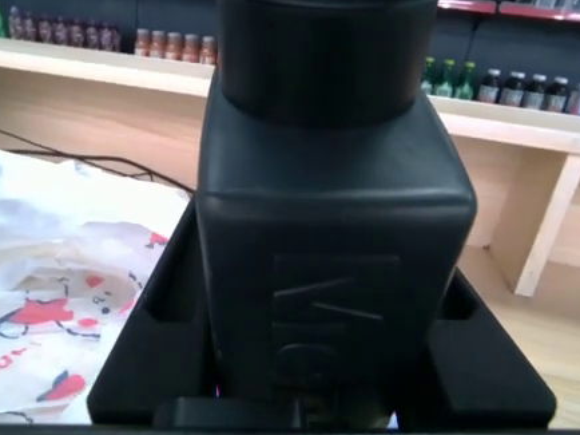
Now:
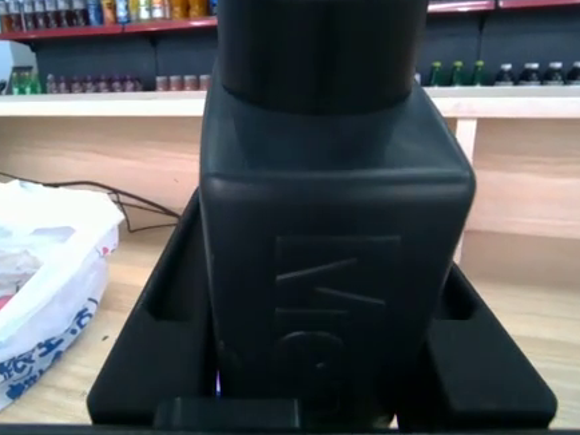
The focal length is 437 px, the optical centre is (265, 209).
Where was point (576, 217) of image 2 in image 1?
out of view
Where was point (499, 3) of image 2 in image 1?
[499, 8]
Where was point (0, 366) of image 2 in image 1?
hidden
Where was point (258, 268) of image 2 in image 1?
on the gripper
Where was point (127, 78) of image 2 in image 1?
[104, 25]
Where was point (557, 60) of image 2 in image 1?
[542, 73]
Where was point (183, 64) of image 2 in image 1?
[168, 19]
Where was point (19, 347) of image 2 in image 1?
hidden
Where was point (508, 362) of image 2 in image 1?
on the gripper
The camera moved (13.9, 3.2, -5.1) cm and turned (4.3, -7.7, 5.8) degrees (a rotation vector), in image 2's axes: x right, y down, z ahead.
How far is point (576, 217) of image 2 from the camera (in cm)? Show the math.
In image 1: out of view, so can't triangulate
Estimated depth ~ 48.2 cm
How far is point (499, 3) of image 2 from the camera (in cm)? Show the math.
In image 1: (499, 8)
Lens distortion: small
Corrected for the turn = (499, 8) rotated by (-4.3, 7.7, -5.8) degrees = (549, 6)
Shift in x = 549 - 499 = 50 px
Pixels from centre = 549 - 265 = 284 px
Depth = (focal length * move right - pixels from centre * move ahead) / shift = (437 * 13.9 - 284 * (-5.1)) / 50 = (6074.3 - (-1448.4)) / 50 = 7522.7 / 50 = 150.5 cm
